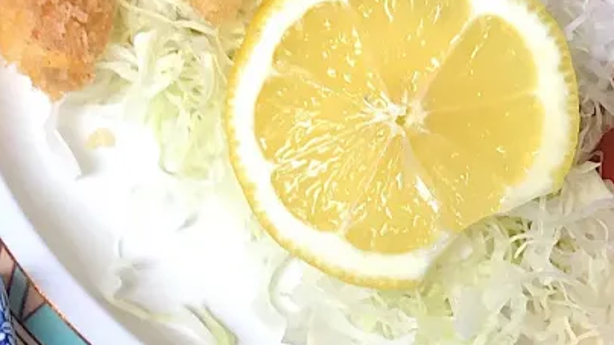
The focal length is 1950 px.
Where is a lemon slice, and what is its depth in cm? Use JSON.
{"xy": [397, 107], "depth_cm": 42.7}
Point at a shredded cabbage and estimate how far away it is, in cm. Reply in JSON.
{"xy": [499, 275], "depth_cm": 44.6}
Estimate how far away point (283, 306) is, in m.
0.433
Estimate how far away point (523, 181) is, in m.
0.429
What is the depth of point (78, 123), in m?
0.450
